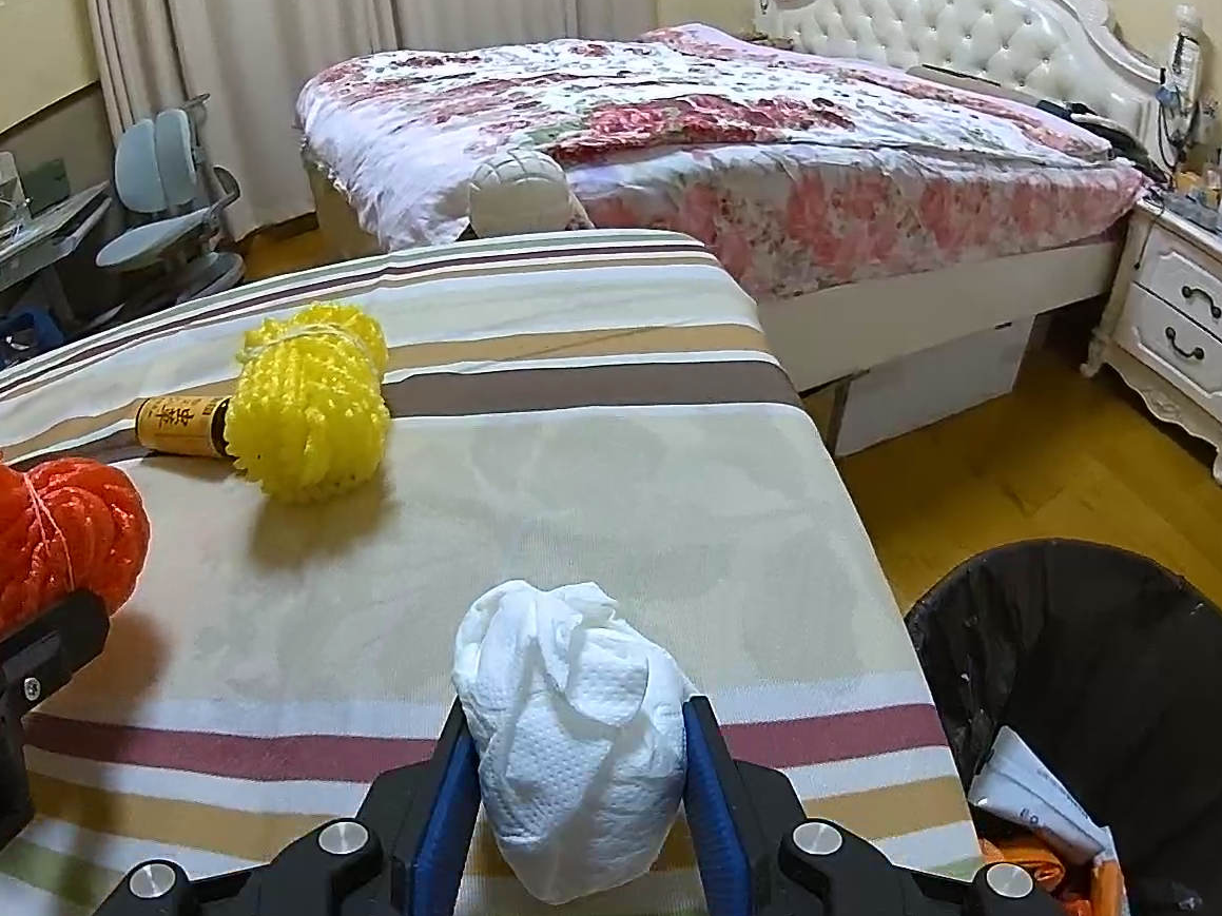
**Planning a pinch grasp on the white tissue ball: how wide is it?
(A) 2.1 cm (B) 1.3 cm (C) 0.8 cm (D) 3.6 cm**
(D) 3.6 cm

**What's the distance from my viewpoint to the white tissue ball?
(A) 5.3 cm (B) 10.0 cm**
(B) 10.0 cm

